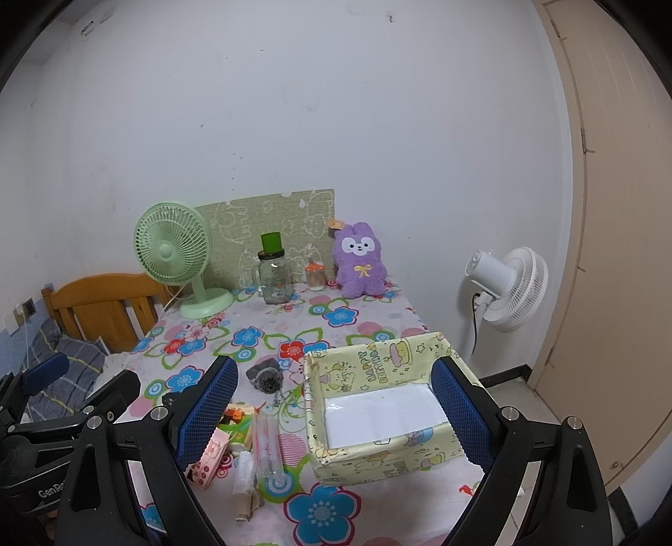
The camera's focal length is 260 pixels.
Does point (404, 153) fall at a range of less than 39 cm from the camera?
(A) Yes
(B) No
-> B
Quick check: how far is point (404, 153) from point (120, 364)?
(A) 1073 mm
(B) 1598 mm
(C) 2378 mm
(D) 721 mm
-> A
